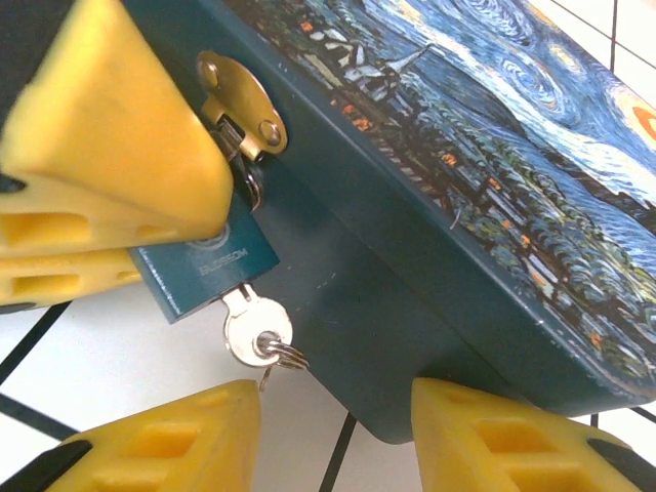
Using the gripper's own axes, the move from the fingertips to the small silver flat-headed key is 17 millimeters left, 21 millimeters up and 2 millimeters back.
The distance from the fingertips to the small teal-blue flat metal padlock is 43 millimeters.
The remaining forward travel before the fingers are even with the starry-night lid is 6 millimeters.
From the end effector fingertips to the round brass hasp it is 68 millimeters.
